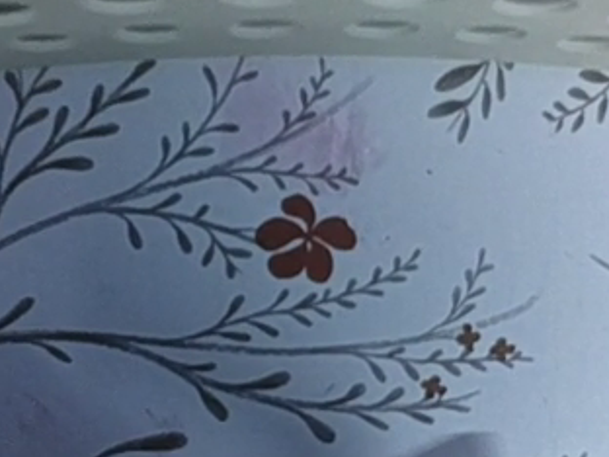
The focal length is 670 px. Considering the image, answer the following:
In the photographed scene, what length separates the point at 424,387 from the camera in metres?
0.108

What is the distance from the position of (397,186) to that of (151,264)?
0.137ft

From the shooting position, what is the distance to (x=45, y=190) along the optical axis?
0.104m

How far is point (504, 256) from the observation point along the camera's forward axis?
108mm

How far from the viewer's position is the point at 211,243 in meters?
0.106

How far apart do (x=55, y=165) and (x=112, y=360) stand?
0.034 m

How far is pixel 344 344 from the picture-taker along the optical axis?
10.7cm

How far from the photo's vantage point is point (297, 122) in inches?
4.19

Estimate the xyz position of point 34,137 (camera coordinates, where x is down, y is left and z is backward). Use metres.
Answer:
(-0.016, 0.045, -0.104)

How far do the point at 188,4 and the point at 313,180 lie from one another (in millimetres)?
42

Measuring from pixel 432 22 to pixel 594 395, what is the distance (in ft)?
0.238

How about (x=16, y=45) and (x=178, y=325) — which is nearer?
(x=16, y=45)

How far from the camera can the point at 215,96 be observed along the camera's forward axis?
106mm

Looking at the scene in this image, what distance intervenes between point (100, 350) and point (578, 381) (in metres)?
0.083

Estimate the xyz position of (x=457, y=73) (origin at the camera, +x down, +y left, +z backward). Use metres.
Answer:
(-0.026, -0.025, -0.108)

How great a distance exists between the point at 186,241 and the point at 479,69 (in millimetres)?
56

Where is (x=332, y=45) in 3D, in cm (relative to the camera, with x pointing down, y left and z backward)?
(-2.7, -0.4, -9.4)

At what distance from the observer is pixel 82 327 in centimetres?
10.5

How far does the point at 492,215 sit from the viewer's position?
0.355 feet

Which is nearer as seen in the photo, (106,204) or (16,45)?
(16,45)
